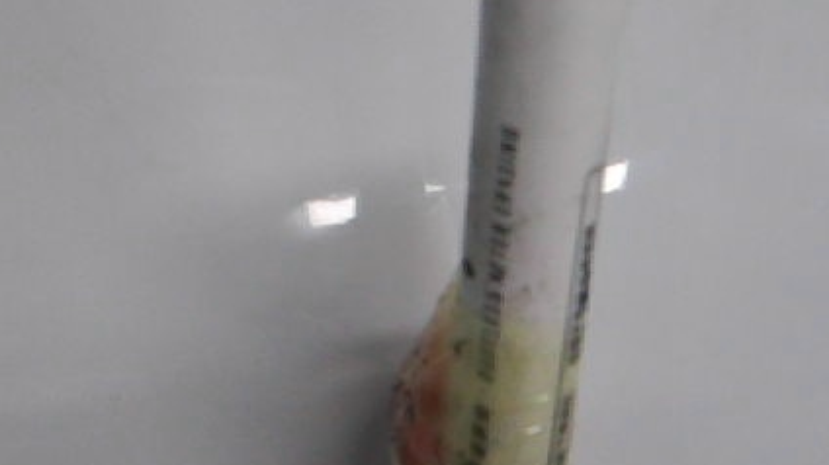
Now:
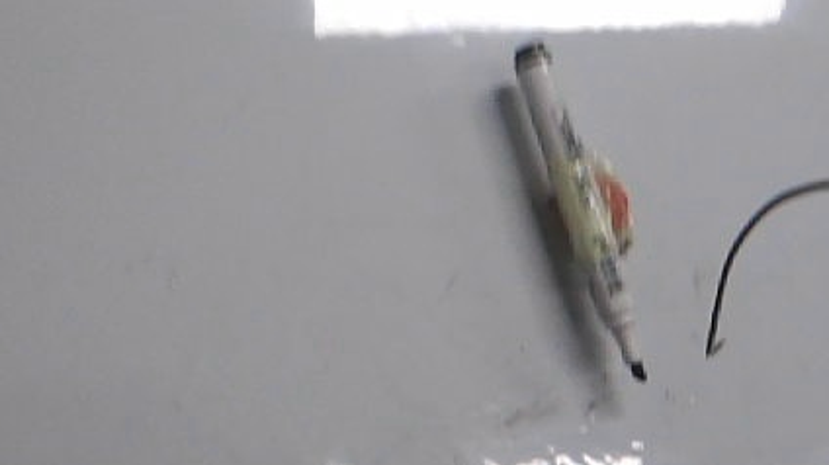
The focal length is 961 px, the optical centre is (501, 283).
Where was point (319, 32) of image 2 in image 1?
out of view
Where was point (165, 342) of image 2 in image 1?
out of view
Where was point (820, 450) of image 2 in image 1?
out of view
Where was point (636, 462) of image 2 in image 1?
out of view
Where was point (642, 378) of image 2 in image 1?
out of view
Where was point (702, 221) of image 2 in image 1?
out of view
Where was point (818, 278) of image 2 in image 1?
out of view
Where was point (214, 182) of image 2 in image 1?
out of view
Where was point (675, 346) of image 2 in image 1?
out of view
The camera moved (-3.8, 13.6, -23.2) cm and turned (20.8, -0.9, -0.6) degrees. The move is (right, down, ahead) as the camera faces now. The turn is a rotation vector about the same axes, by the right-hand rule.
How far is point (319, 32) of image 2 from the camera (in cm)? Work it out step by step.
Same point in image 1: out of view, so can't triangulate
Depth ≈ 35.3 cm
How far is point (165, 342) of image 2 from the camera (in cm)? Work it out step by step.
Same point in image 1: out of view, so can't triangulate
Depth ≈ 32.4 cm
